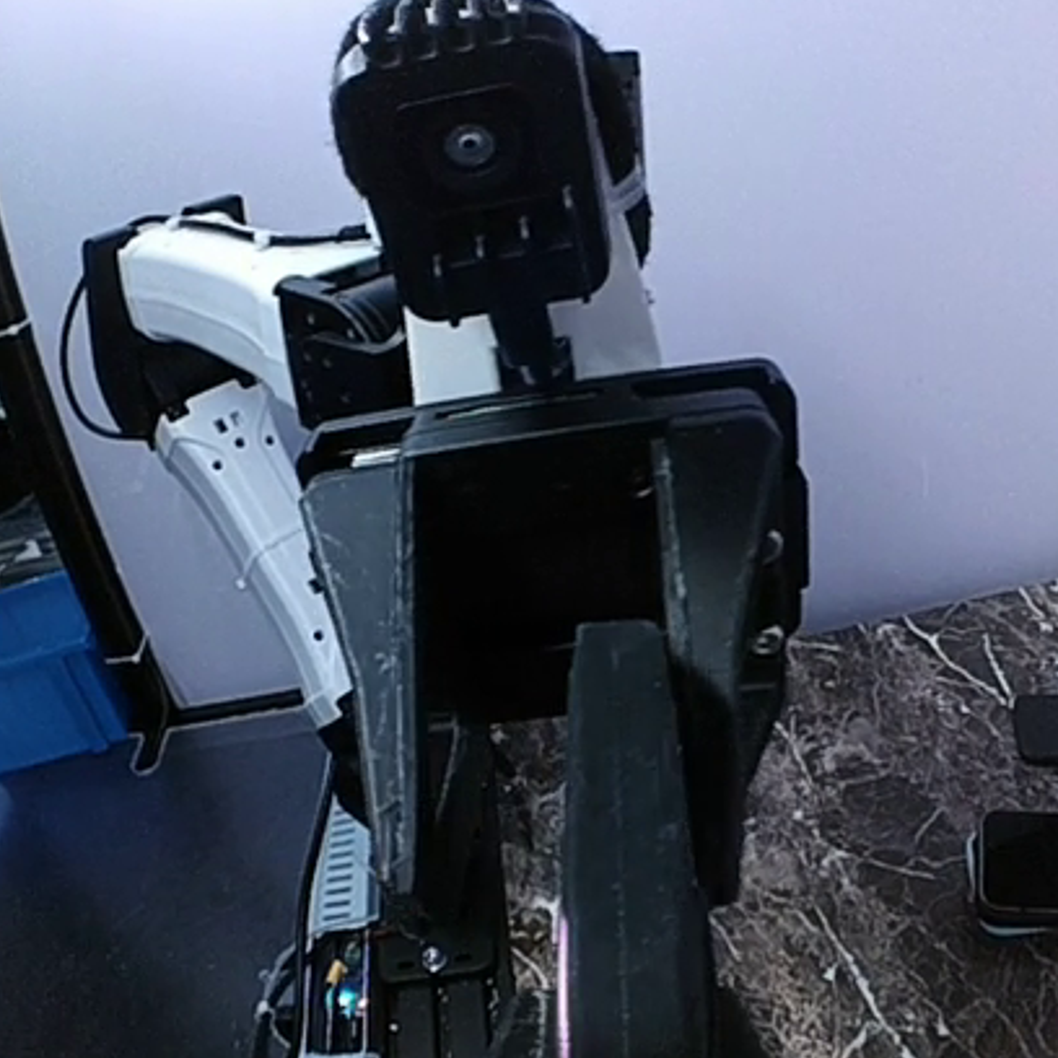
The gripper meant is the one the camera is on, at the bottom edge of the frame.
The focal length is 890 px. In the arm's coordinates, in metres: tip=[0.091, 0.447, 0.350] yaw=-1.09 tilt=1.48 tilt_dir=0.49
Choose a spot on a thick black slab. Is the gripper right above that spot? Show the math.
Thick black slab: at (639, 937)
Going straight down, the gripper lands at: (625, 1027)
Error right in the image ≈ 0.004 m
Error up in the image ≈ -0.010 m, after correcting for the viewing angle (in raw pixels, the point is above the landing spot)
Image right, in the arm's axes = (cos(yaw), sin(yaw)) = (cos(-1.09), sin(-1.09)) = (0.462, -0.887)
Image up, in the arm's axes = (-sin(yaw), cos(yaw)) = (0.887, 0.462)
Move = error right × image right + error up × image up = 0.004 × (0.462, -0.887) + (-0.010) × (0.887, 0.462) = (-0.007, -0.008) m
New position = tip + move = (0.091, 0.447) + (-0.007, -0.008) = (0.084, 0.439) m
Distance to move = √((-0.007)² + (-0.008)²) = 0.011 m
Lined up (within 0.02 m)? 0.011 < 0.02, so yes
